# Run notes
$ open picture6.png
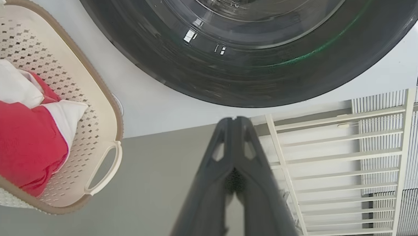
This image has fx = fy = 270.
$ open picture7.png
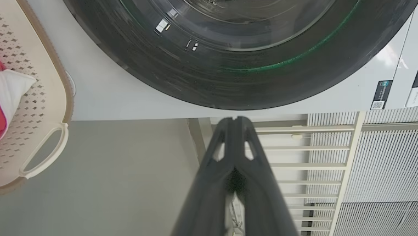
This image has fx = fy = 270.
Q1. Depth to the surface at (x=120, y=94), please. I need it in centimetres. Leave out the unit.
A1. 51

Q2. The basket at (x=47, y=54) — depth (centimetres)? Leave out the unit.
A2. 47

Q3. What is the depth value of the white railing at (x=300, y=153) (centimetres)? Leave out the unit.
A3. 208

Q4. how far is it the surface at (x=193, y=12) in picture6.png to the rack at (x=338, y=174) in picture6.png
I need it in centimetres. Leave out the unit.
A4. 205

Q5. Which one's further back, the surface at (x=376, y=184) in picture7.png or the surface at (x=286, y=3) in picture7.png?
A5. surface at (x=376, y=184) in picture7.png

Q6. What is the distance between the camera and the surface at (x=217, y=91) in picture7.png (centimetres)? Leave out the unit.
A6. 46

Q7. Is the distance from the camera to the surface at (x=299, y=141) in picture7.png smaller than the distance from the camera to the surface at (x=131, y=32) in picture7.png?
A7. Nope

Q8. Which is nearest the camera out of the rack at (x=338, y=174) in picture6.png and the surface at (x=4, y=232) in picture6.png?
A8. surface at (x=4, y=232) in picture6.png

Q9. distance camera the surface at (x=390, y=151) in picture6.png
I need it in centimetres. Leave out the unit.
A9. 178

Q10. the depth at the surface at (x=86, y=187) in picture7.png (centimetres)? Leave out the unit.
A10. 85

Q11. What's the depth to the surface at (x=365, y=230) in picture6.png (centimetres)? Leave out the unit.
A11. 243

